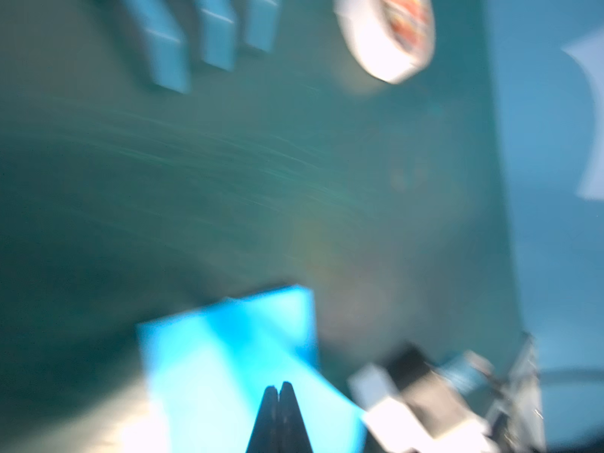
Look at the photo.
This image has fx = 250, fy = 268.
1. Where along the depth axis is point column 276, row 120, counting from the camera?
16.9 cm.
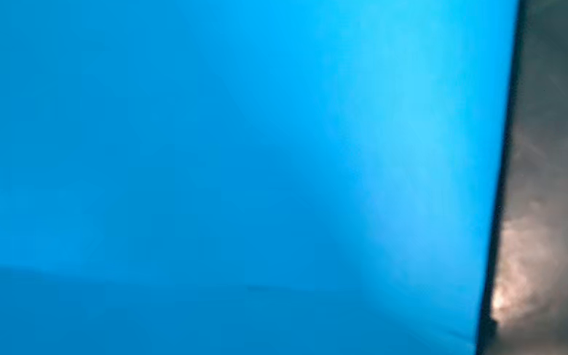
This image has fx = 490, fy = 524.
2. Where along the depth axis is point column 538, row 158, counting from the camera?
7.1 cm.
